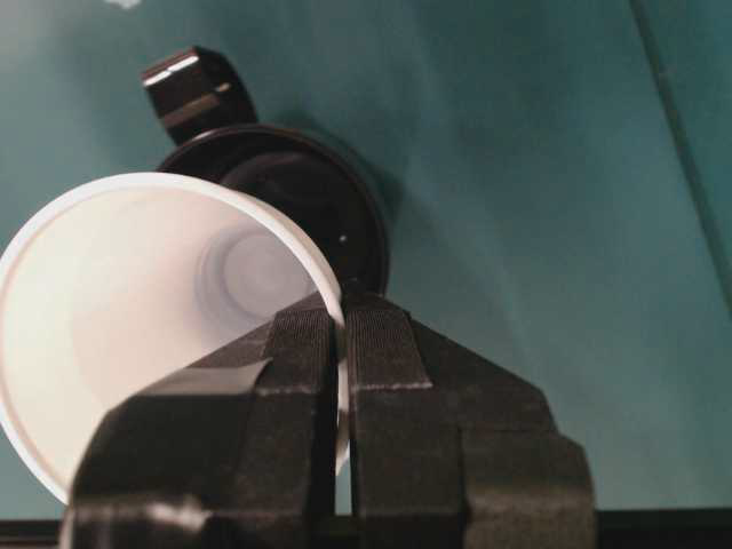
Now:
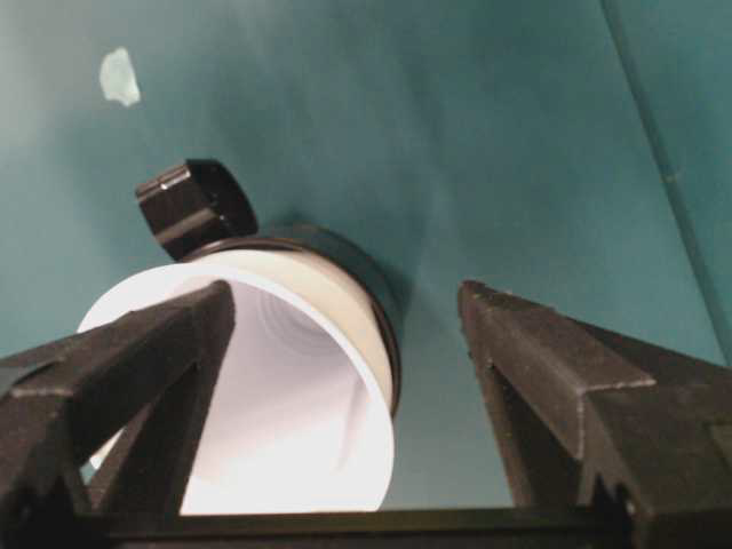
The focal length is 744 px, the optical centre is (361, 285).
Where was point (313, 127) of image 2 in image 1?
[311, 28]
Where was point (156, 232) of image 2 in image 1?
[160, 115]
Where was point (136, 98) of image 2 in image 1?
[136, 1]
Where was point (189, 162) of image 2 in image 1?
[195, 48]
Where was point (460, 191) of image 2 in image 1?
[456, 92]
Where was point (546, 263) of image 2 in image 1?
[539, 164]
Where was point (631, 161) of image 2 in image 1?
[624, 61]
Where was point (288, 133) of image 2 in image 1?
[286, 34]
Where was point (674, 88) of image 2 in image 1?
out of view
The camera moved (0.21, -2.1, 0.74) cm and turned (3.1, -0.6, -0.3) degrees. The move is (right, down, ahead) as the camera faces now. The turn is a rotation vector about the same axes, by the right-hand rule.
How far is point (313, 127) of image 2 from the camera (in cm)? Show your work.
Match in image 1: (311, 28)
Lens distortion: small
With the camera's turn undone = (311, 28) rotated by (-3.1, 0.6, 0.3) degrees = (321, 72)
Disparity in y = 72 - 127 = -55 px
Pixels from centre = 72 - 285 = -213 px
Depth = (focal length · move down - pixels from centre · move ahead) / disparity = (744 · (-2.1) - (-213) · 0.74) / (-55) = (-1562.4 - (-157.62)) / (-55) = -1404.78 / (-55) = 25.5 cm
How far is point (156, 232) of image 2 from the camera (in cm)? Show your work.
Match in image 1: (160, 115)
Lens distortion: small
With the camera's turn undone = (160, 115) rotated by (-3.1, 0.6, 0.3) degrees = (171, 156)
Disparity in y = 156 - 232 = -76 px
Pixels from centre = 156 - 285 = -129 px
Depth = (focal length · move down - pixels from centre · move ahead) / disparity = (744 · (-2.1) - (-129) · 0.74) / (-76) = (-1562.4 - (-95.46)) / (-76) = -1466.94 / (-76) = 19.3 cm
